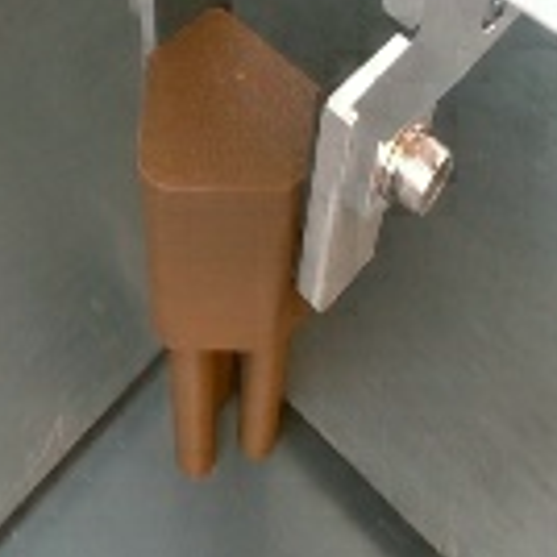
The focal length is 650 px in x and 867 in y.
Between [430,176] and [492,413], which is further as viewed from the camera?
[492,413]

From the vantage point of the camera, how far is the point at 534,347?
0.581 ft

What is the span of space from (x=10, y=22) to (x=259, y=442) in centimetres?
11.8

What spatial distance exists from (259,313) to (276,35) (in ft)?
0.304

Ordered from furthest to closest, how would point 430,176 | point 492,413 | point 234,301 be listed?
point 492,413 > point 234,301 > point 430,176

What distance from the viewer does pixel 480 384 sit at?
0.181 meters

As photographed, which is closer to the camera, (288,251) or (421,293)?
(288,251)

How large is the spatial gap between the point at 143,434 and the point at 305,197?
100 millimetres

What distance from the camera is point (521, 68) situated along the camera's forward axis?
184mm

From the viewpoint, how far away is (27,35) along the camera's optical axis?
0.185 m

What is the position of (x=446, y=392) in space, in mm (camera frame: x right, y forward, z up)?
(46, 185, -24)

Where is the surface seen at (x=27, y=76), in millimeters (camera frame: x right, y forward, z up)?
(-73, 185, 44)

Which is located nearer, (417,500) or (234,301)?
(234,301)

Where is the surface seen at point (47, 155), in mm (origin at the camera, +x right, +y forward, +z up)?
(-68, 188, 27)

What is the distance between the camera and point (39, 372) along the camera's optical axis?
0.184 meters

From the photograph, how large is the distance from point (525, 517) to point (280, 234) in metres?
0.093

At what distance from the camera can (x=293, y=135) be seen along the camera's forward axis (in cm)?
13.4

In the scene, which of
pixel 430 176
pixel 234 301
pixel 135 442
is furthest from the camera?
pixel 135 442

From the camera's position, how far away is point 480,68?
188 mm

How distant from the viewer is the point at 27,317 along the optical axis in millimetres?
182

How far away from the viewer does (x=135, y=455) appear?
0.200 metres

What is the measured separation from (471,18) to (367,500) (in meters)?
0.124

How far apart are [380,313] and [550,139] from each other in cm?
5.6
